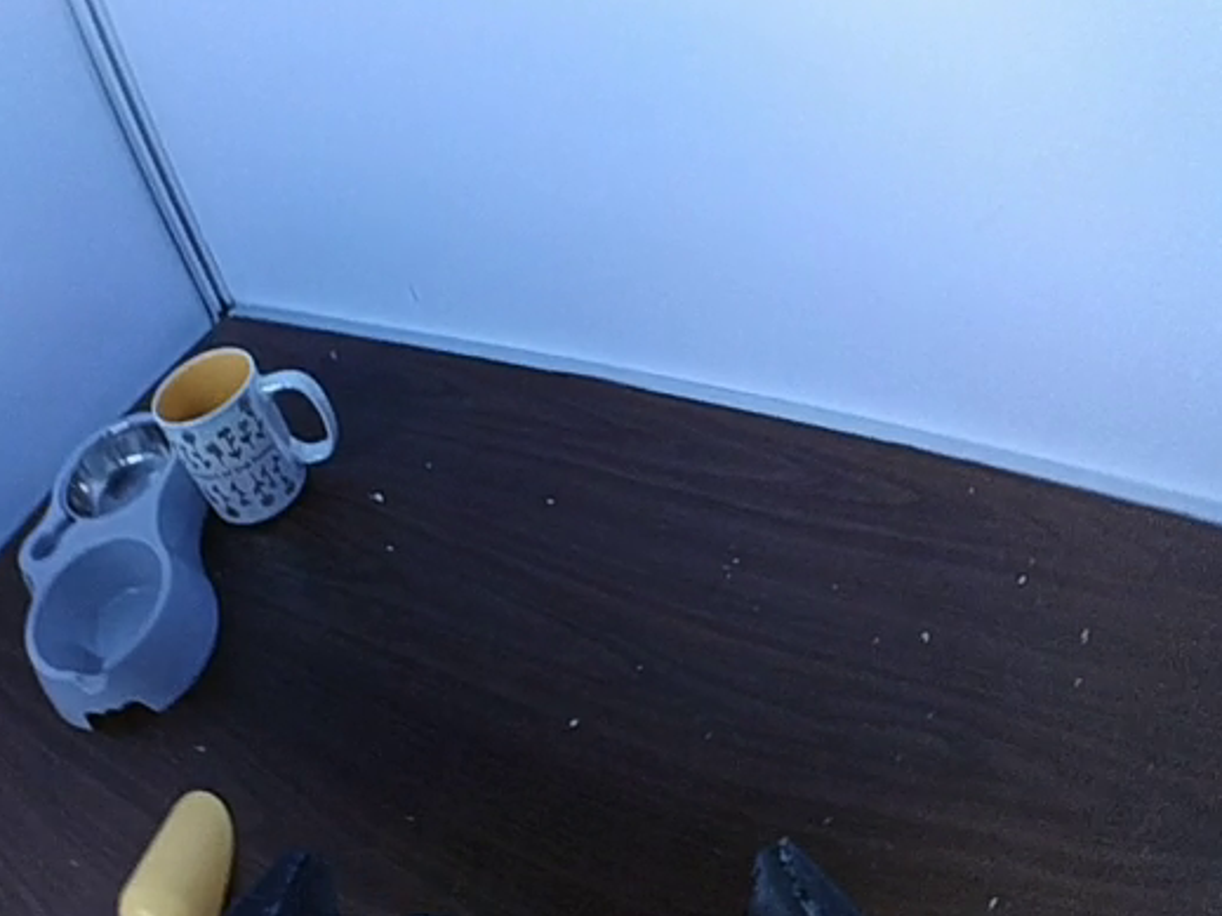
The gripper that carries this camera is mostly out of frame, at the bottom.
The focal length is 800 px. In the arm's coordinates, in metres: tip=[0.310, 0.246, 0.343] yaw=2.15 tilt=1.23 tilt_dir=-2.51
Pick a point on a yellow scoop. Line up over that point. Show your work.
Yellow scoop: pixel (175, 886)
Where the gripper would land: below the image
Offset right in the image ≈ -0.262 m
Offset up in the image ≈ 0.085 m
Image right, in the arm's axes = (cos(yaw), sin(yaw)) = (cos(2.15), sin(2.15)) = (-0.547, 0.837)
Image up, in the arm's axes = (-sin(yaw), cos(yaw)) = (-0.837, -0.547)
Move = offset right × image right + offset up × image up = -0.262 × (-0.547, 0.837) + 0.085 × (-0.837, -0.547) = (0.072, -0.266) m
Target = tip + move = (0.310, 0.246) + (0.072, -0.266) = (0.382, -0.020) m
Length of the move = √(0.072² + (-0.266)²) = 0.276 m
Lined up to begin with (within 0.02 m)? 0.276 ≥ 0.02, so no
